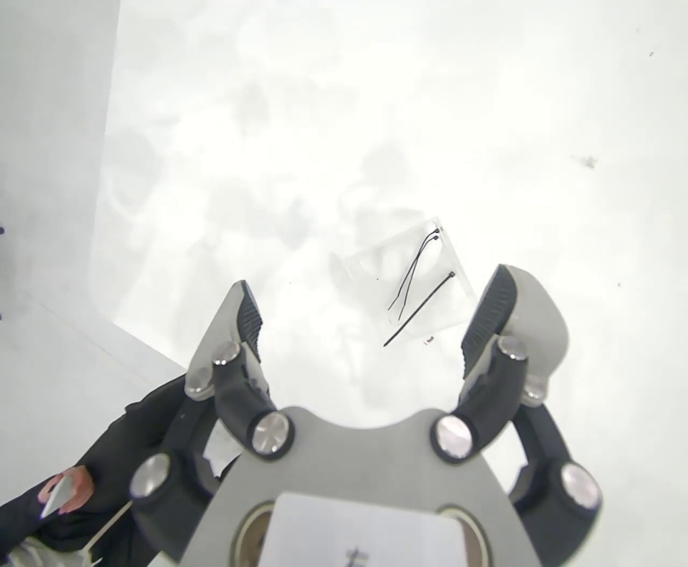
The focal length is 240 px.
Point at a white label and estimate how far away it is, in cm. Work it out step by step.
Location: (309, 532)
Opposite edges: (268, 529), (461, 529)
Size in pixels = 461 - 268 = 193 px
True size ≈ 3.8 cm
Distance from the camera = focal length * true size / size in pixels = 240 * 3.8 / 193 = 4.7 cm
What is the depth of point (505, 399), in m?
0.064
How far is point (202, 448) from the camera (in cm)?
6.8
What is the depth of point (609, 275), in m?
0.205
